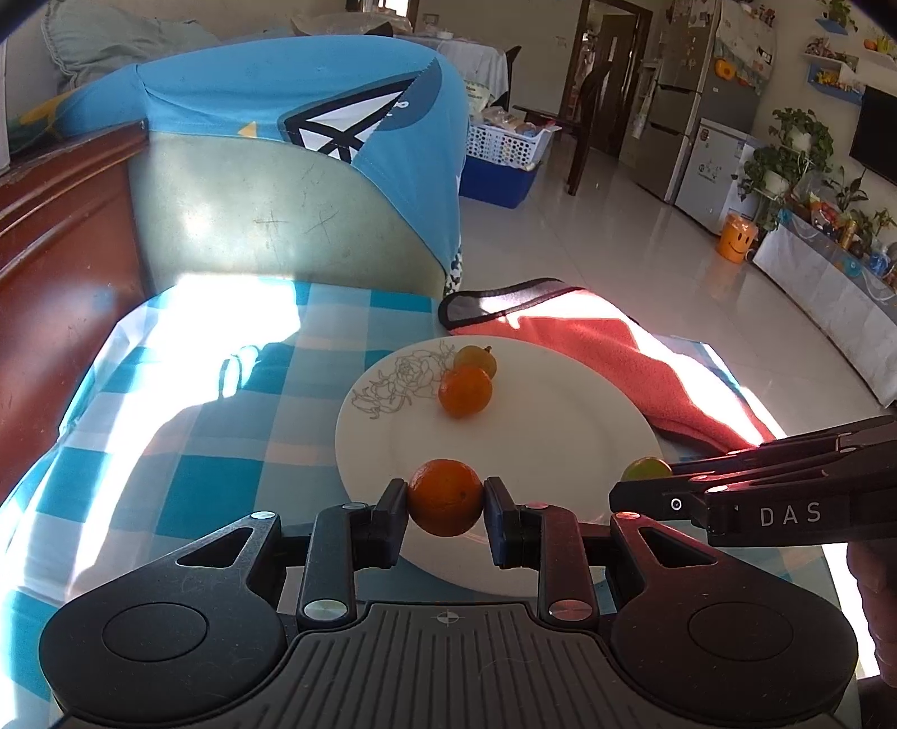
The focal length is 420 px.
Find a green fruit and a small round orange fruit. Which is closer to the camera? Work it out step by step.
Green fruit: at (649, 466), depth: about 18.5 cm
Small round orange fruit: at (465, 388), depth: about 25.4 cm
Depths: 18.5 < 25.4
Closer: green fruit
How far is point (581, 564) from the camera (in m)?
0.074
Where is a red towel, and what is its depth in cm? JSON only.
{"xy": [674, 391], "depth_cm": 28.8}
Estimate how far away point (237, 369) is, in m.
0.278
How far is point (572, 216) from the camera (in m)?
1.748
